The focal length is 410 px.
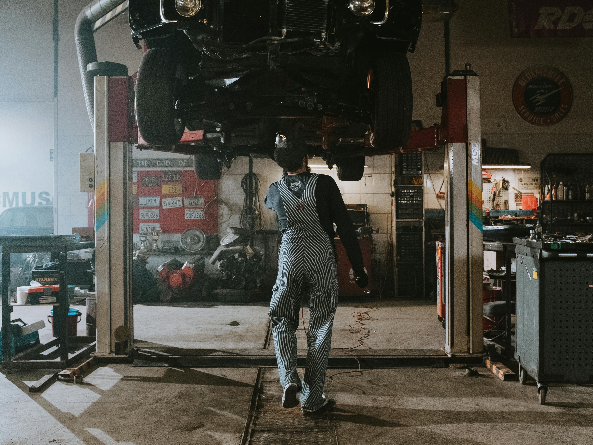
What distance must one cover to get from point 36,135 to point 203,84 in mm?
6614

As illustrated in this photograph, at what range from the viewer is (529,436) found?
76.6 inches

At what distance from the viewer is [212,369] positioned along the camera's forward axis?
2916mm

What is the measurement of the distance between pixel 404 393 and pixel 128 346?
2.09m

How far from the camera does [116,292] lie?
3169 millimetres

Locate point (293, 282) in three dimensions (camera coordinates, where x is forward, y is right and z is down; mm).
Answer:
(2170, -15, 313)

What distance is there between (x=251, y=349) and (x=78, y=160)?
220 inches

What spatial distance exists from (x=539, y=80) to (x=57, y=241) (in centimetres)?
760

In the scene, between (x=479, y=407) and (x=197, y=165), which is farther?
(x=197, y=165)

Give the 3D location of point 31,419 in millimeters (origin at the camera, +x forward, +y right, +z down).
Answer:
(2173, -1386, 1027)

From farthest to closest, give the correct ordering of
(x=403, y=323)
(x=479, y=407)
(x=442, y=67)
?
(x=442, y=67)
(x=403, y=323)
(x=479, y=407)

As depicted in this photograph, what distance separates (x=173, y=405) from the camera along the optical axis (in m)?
2.32

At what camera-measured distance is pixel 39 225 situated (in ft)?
23.6

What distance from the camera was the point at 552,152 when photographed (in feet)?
22.9

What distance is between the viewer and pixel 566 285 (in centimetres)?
233

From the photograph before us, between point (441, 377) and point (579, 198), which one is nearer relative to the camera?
point (441, 377)

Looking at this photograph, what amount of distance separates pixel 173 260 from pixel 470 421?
190 inches

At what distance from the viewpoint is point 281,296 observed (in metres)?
2.16

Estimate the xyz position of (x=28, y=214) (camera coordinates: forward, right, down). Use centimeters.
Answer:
(714, -460, -13)

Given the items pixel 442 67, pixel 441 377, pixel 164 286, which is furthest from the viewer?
pixel 442 67

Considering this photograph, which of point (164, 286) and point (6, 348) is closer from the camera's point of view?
point (6, 348)

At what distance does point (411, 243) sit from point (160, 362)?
14.4 feet

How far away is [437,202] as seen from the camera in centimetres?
666
